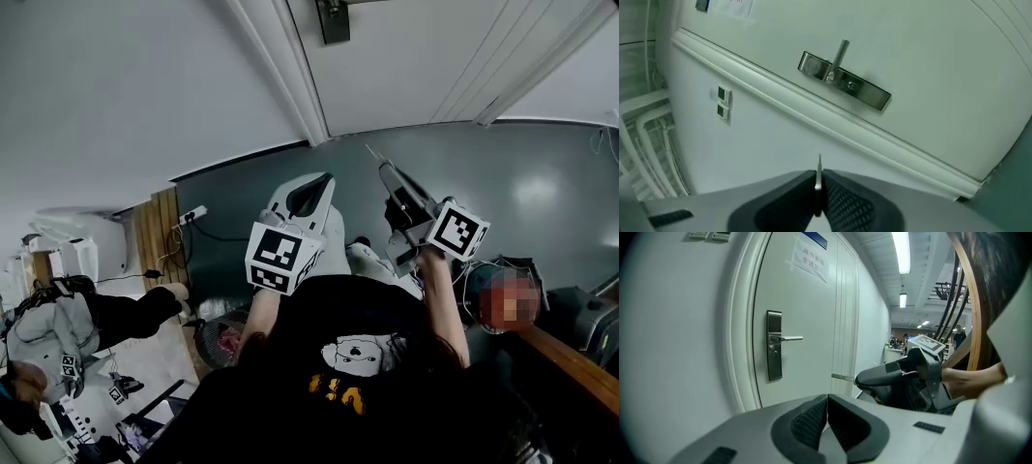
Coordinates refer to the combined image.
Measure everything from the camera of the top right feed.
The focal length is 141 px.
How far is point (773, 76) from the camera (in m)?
0.533
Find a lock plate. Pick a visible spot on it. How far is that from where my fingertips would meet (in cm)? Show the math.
Where the fingertips would meet: pixel (811, 168), depth ≈ 10.7 cm
Lock plate: pixel (844, 80), depth ≈ 45.6 cm
Forward = object depth - fingertip depth = 45.6 - 10.7 = 34.9 cm
Right of the fingertips ≈ 8.5 cm
Down from the fingertips ≈ -12.3 cm
Straight-line distance = √(forward² + right² + down²) = √(34.9² + 8.5² + (-12.3)²) = 38.0 cm
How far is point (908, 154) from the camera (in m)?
0.479
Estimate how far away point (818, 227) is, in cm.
82.3
